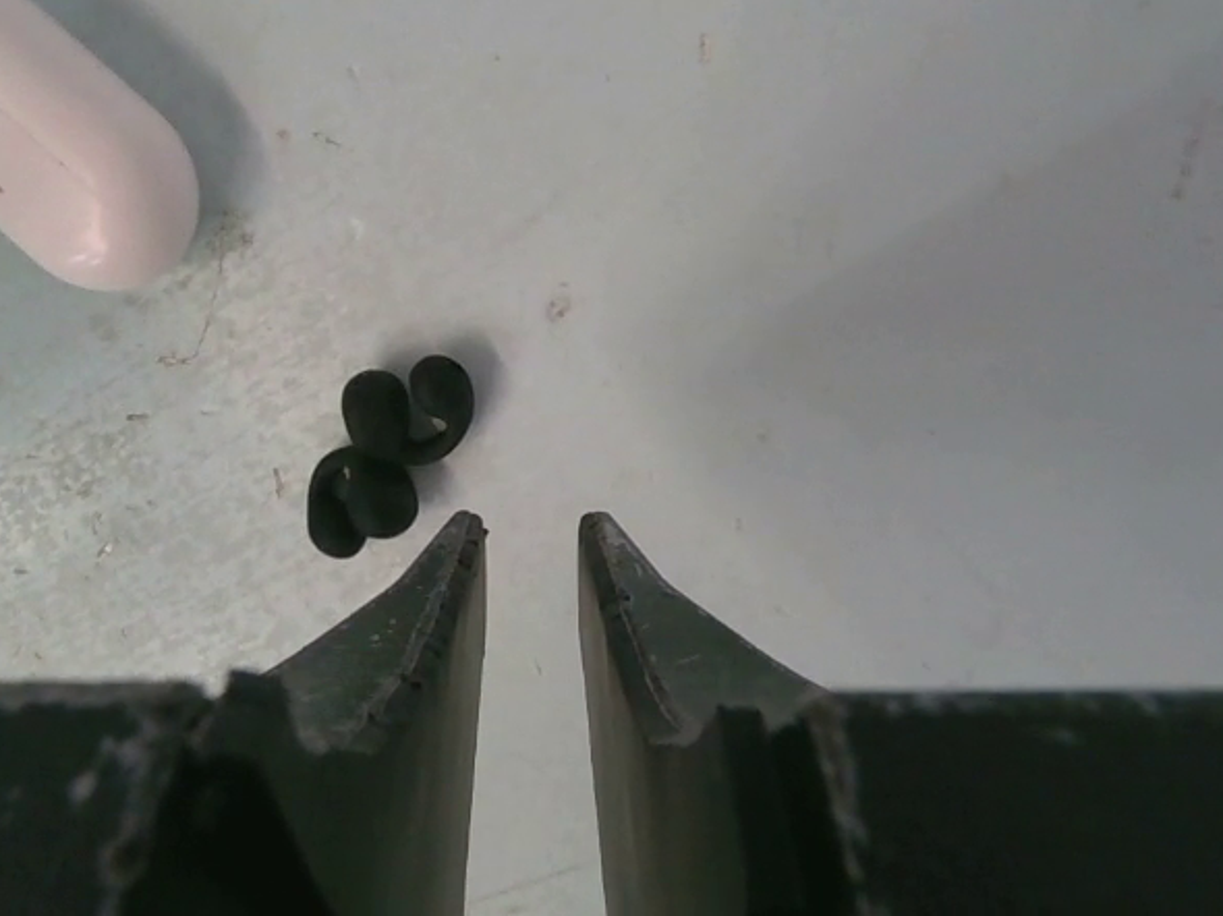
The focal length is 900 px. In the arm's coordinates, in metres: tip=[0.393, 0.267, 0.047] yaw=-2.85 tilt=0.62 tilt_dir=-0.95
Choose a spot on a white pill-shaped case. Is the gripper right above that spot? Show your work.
White pill-shaped case: at (32, 129)
Going straight down, the gripper lands at: (570, 454)
Offset right in the image ≈ -0.095 m
Offset up in the image ≈ 0.065 m
Image right, in the arm's axes = (cos(yaw), sin(yaw)) = (cos(-2.85), sin(-2.85)) = (-0.958, -0.287)
Image up, in the arm's axes = (-sin(yaw), cos(yaw)) = (0.287, -0.958)
Move = offset right × image right + offset up × image up = -0.095 × (-0.958, -0.287) + 0.065 × (0.287, -0.958) = (0.110, -0.035) m
Target = tip + move = (0.393, 0.267) + (0.110, -0.035) = (0.503, 0.232) m
Length of the move = √(0.110² + (-0.035)²) = 0.115 m
Lined up (within 0.02 m)? 0.115 ≥ 0.02, so no
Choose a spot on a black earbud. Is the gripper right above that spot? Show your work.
Black earbud: at (361, 506)
Going straight down, the gripper lands at: (570, 454)
Offset right in the image ≈ -0.042 m
Offset up in the image ≈ -0.010 m
Image right, in the arm's axes = (cos(yaw), sin(yaw)) = (cos(-2.85), sin(-2.85)) = (-0.958, -0.287)
Image up, in the arm's axes = (-sin(yaw), cos(yaw)) = (0.287, -0.958)
Move = offset right × image right + offset up × image up = -0.042 × (-0.958, -0.287) + (-0.010) × (0.287, -0.958) = (0.037, 0.022) m
Target = tip + move = (0.393, 0.267) + (0.037, 0.022) = (0.430, 0.289) m
Length of the move = √(0.037² + 0.022²) = 0.043 m
Lined up (within 0.02 m)? 0.043 ≥ 0.02, so no
